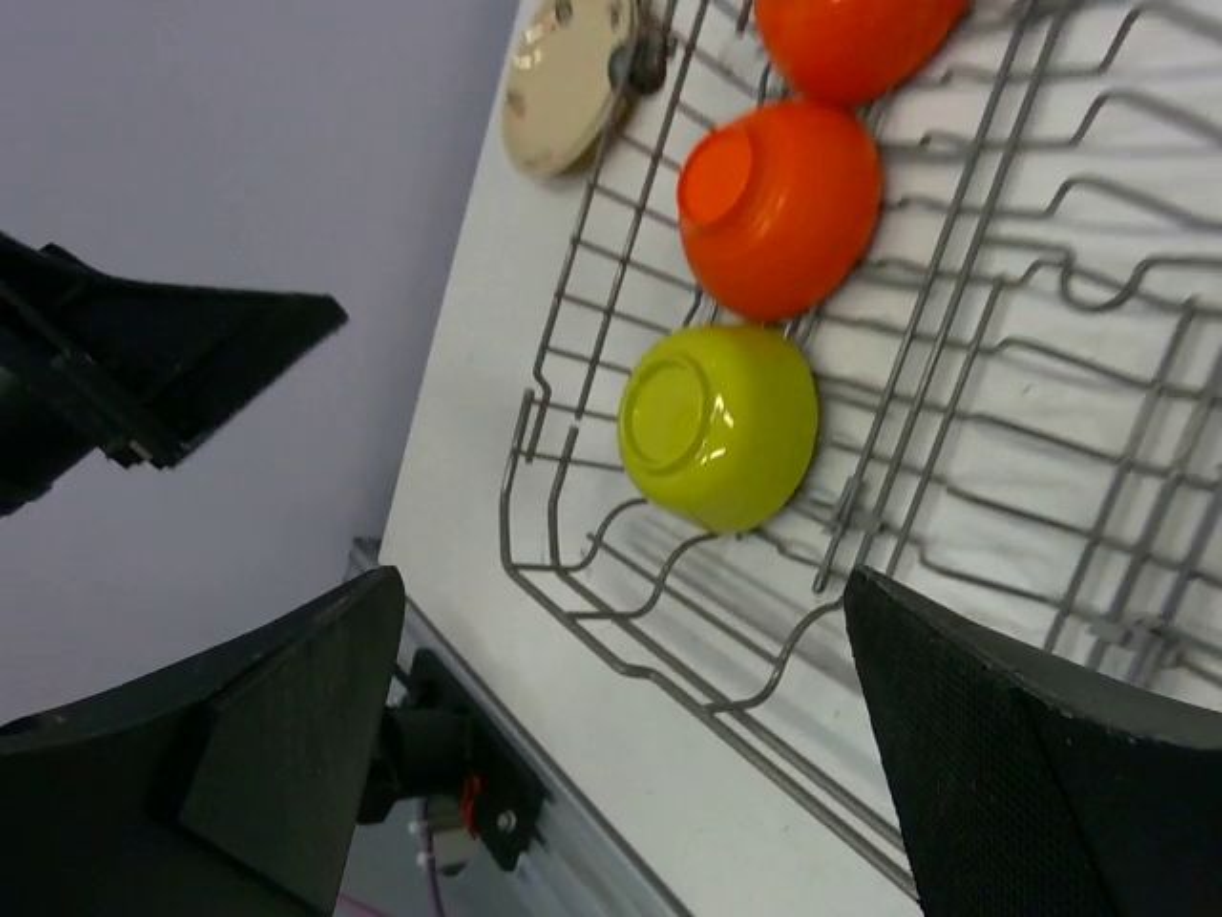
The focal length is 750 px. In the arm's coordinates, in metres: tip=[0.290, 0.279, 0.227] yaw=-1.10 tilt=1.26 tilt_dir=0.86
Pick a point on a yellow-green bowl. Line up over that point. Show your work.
Yellow-green bowl: at (718, 409)
Spot straight below the gripper: (1052, 591)
Error right in the picture ≈ -0.117 m
Error up in the picture ≈ 0.088 m
Picture right, in the arm's axes = (cos(yaw), sin(yaw)) = (cos(-1.10), sin(-1.10)) = (0.454, -0.891)
Picture up, in the arm's axes = (-sin(yaw), cos(yaw)) = (0.891, 0.454)
Move = error right * picture right + error up * picture up = -0.117 * (0.454, -0.891) + 0.088 * (0.891, 0.454) = (0.025, 0.144) m
Target = tip + move = (0.290, 0.279) + (0.025, 0.144) = (0.315, 0.423) m
Distance to move = sqrt(0.025^2 + 0.144^2) = 0.146 m
Lined up before the move (within 0.02 m)? 0.146 >= 0.02, so no
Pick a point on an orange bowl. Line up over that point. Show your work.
Orange bowl: at (783, 186)
Spot straight below the gripper: (1052, 591)
Error right in the picture ≈ -0.076 m
Error up in the picture ≈ 0.184 m
Picture right, in the arm's axes = (cos(yaw), sin(yaw)) = (cos(-1.10), sin(-1.10)) = (0.454, -0.891)
Picture up, in the arm's axes = (-sin(yaw), cos(yaw)) = (0.891, 0.454)
Move = error right * picture right + error up * picture up = -0.076 * (0.454, -0.891) + 0.184 * (0.891, 0.454) = (0.129, 0.151) m
Target = tip + move = (0.290, 0.279) + (0.129, 0.151) = (0.419, 0.430) m
Distance to move = sqrt(0.129^2 + 0.151^2) = 0.199 m
Lined up before the move (within 0.02 m)? 0.199 >= 0.02, so no
